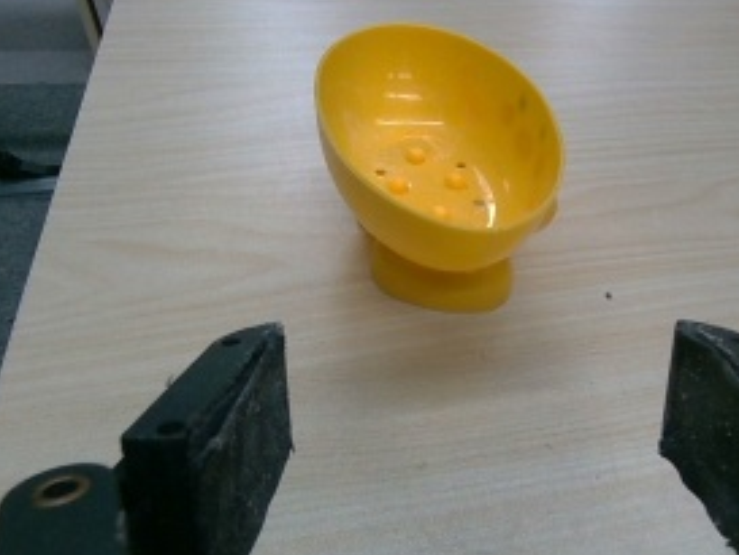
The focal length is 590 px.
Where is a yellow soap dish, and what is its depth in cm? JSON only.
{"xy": [442, 142], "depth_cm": 21.9}
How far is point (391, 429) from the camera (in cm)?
17.1
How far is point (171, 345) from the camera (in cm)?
18.2
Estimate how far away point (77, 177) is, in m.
0.229
